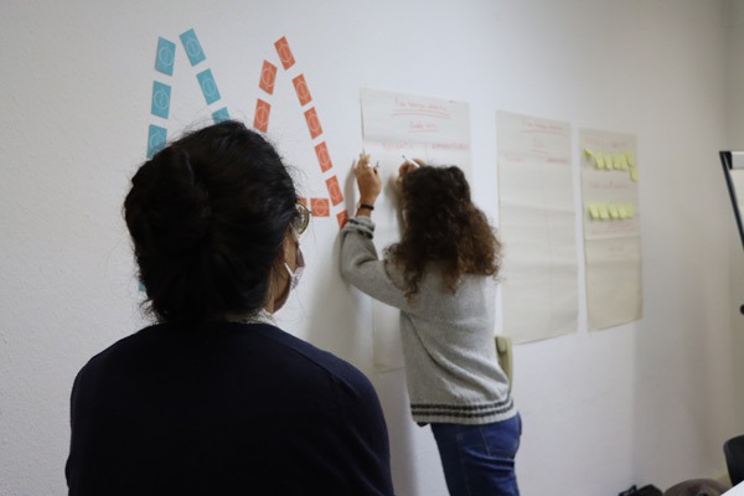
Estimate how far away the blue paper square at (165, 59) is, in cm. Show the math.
Opposite edges: (167, 39), (162, 73)
Actual span ≈ 8.2 cm
Span in the image = √((167 - 162)² + (73 - 39)²) = 34 px
Focal length ≈ 620 px
Depth = focal length · actual span / span in the image = 620 · 8.2 / 34 = 149.5 cm
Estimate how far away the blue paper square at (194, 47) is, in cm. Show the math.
Opposite edges: (185, 31), (199, 63)
Actual span ≈ 8.7 cm
Span in the image = √((199 - 185)² + (63 - 31)²) = 35 px
Depth = focal length · actual span / span in the image = 620 · 8.7 / 35 = 154.1 cm
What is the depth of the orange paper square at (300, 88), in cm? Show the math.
Opposite edges: (296, 75), (307, 104)
Actual span ≈ 8.7 cm
Span in the image = √((307 - 296)² + (104 - 75)²) = 31 px
Depth = focal length · actual span / span in the image = 620 · 8.7 / 31 = 174.0 cm
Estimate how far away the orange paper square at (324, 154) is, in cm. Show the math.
Opposite edges: (319, 143), (328, 170)
Actual span ≈ 8.4 cm
Span in the image = √((328 - 319)² + (170 - 143)²) = 28 px
Depth = focal length · actual span / span in the image = 620 · 8.4 / 28 = 186.0 cm
